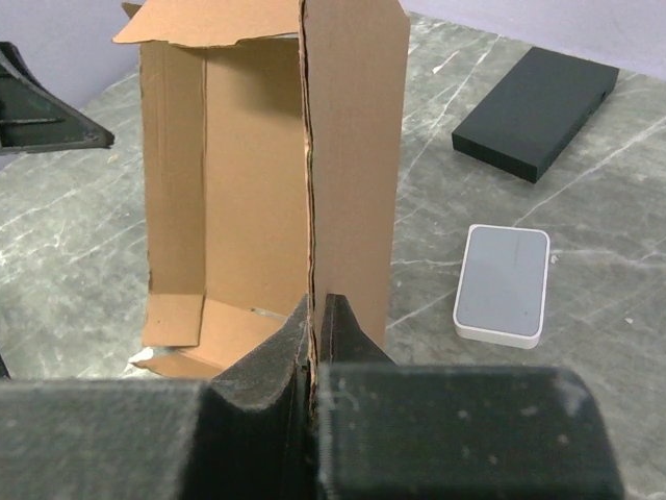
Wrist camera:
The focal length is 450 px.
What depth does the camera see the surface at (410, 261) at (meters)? 0.439
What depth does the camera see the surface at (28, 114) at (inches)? 14.9
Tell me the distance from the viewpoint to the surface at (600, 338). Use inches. 13.9
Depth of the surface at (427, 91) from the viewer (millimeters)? 560
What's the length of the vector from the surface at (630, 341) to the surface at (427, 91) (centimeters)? 36.3
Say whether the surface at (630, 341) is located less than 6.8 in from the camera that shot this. no
